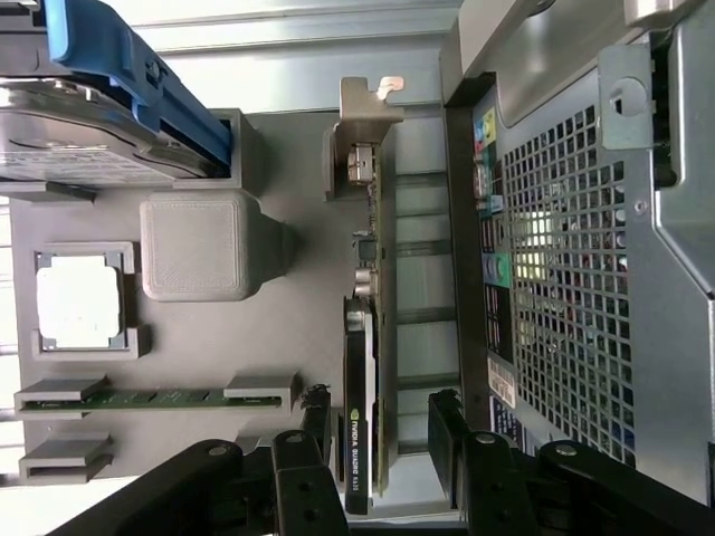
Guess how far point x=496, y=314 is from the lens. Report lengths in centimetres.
approx. 22.9 cm
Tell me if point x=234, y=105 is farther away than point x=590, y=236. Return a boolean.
true
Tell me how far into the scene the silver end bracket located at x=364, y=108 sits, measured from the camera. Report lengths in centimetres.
approx. 13.0 cm
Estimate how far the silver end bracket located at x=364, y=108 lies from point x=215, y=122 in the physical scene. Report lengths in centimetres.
approx. 8.8 cm
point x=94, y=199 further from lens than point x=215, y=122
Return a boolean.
true
